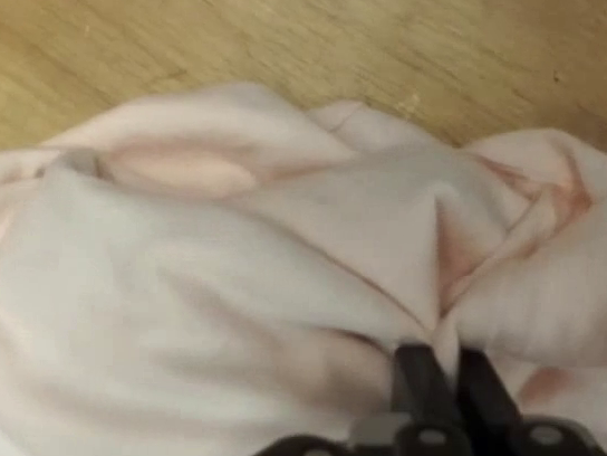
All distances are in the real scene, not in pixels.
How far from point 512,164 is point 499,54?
0.051m

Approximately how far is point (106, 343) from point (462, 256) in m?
0.086

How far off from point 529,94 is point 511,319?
3.75 inches

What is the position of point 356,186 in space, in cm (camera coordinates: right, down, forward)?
(1.2, -1.0, 19.5)

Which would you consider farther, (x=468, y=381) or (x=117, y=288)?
(x=117, y=288)

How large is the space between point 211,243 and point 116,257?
0.023m

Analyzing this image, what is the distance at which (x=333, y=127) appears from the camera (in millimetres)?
242

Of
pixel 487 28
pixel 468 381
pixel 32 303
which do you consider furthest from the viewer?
pixel 487 28

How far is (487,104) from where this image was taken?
25.0 centimetres

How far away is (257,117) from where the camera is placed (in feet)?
0.741

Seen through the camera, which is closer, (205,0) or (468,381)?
(468,381)

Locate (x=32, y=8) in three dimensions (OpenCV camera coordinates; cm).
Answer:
(-8.4, -6.7, 25.8)

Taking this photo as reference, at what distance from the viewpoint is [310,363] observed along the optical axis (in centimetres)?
18.0

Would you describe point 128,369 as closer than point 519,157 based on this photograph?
Yes

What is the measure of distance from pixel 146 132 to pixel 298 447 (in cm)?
13.5

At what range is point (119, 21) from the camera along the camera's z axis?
0.256 metres

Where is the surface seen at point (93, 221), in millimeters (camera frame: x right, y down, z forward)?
(-50, -1, 193)

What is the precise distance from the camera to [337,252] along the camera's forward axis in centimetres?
18.6

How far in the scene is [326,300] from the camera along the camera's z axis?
17.9 cm

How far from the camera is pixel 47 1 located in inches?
10.13

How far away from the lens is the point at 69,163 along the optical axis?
22.3 centimetres

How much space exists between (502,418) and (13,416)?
0.117 m

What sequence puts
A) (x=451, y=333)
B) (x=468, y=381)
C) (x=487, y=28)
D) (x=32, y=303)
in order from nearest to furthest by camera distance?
(x=468, y=381) < (x=451, y=333) < (x=32, y=303) < (x=487, y=28)
